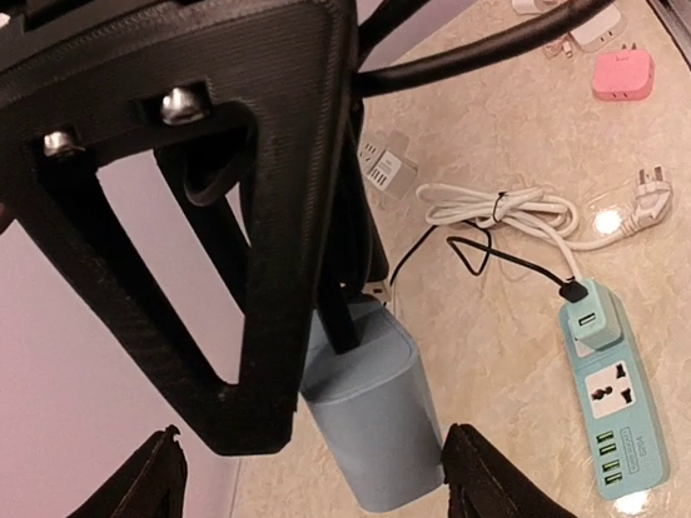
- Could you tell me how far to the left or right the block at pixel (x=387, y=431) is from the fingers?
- right by 0.6 inches
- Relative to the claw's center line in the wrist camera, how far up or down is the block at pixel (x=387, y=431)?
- up by 0.3 inches
